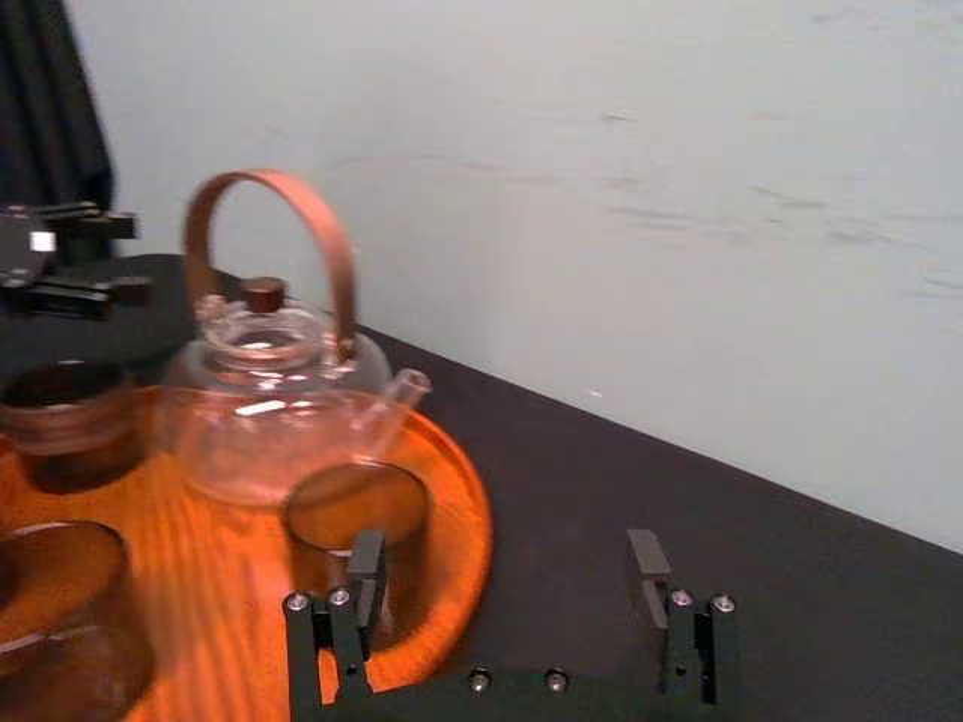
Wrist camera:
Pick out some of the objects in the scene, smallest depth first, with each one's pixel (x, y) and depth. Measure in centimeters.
- brown glass cup: [74, 646], 20.6 cm
- brown glass cup: [324, 515], 29.1 cm
- round wooden tray: [212, 579], 29.7 cm
- glass teapot: [274, 391], 33.0 cm
- brown glass cup: [72, 426], 33.5 cm

